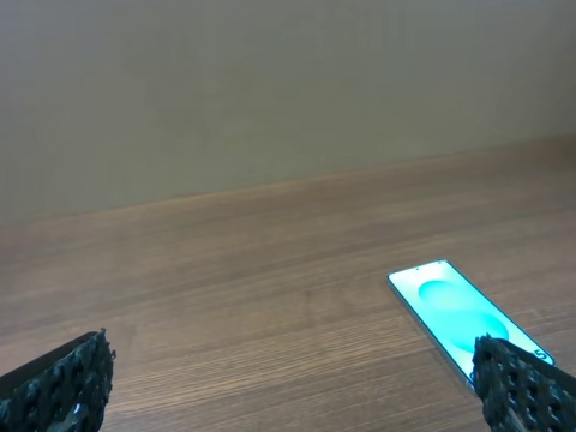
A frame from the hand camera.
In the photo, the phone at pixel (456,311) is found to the right of the gripper.
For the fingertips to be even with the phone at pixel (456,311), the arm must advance 0.199 meters.
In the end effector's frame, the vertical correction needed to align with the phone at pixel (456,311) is 0.151 meters down.
